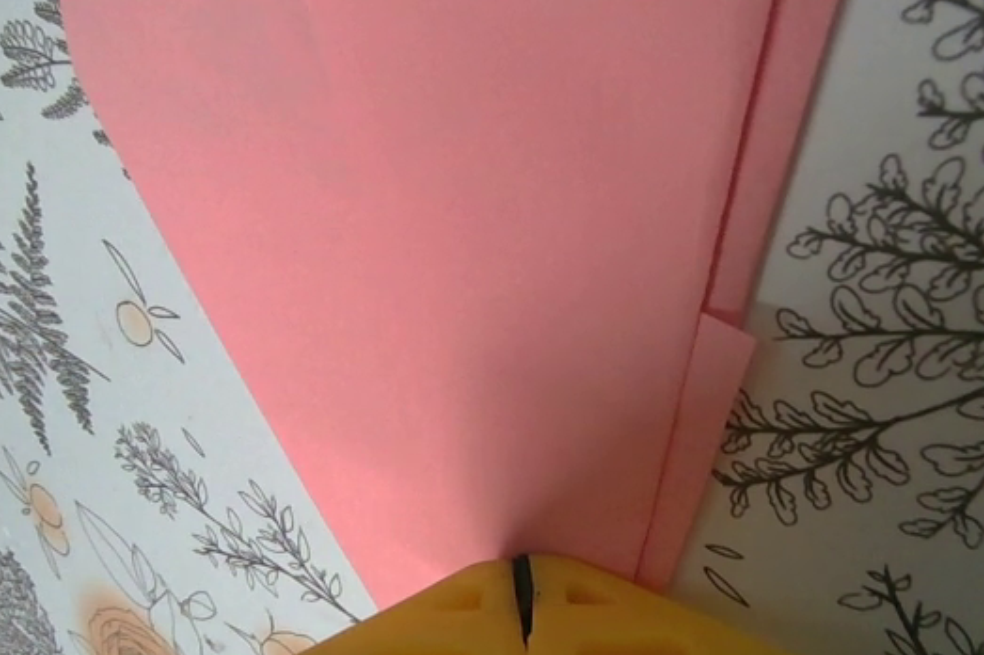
shift to point the gripper at the pink paper at (422, 111)	Left by 1.1 centimetres; up by 5.8 centimetres
